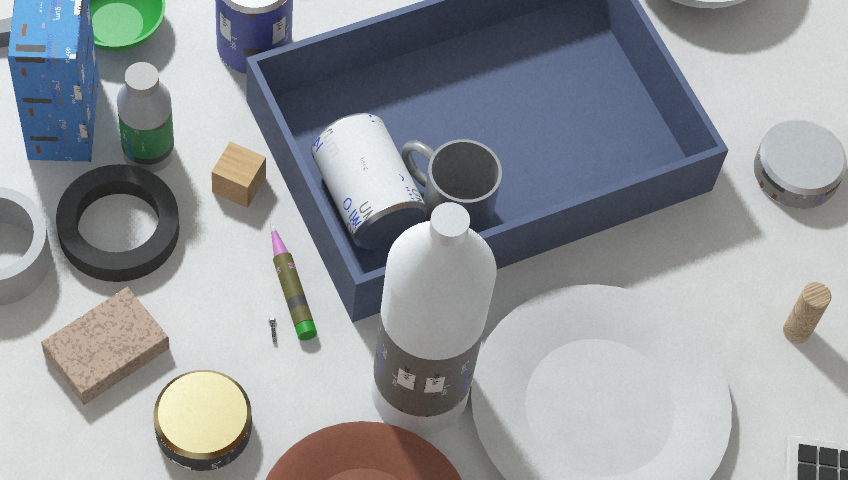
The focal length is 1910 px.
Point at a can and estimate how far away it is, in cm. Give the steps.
Location: (203, 420)
Edge pixels: (203, 370), (203, 470)
Apparent size = 470 - 370 = 100 px
True size ≈ 8.8 cm
Distance = focal length · true size / apparent size = 1910 · 8.8 / 100 = 168.1 cm
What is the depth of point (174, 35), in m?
1.89
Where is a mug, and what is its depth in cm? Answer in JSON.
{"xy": [458, 178], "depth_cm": 181.0}
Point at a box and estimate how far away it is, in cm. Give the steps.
Location: (105, 345)
Edge pixels: (60, 374), (150, 315)
Apparent size = √((150 - 60)² + (374 - 315)²) = 108 px
True size ≈ 9.5 cm
Distance = focal length · true size / apparent size = 1910 · 9.5 / 108 = 168.0 cm
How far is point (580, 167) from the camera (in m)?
1.85
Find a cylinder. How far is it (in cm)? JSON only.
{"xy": [807, 312], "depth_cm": 172.4}
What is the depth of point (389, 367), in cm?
161.7
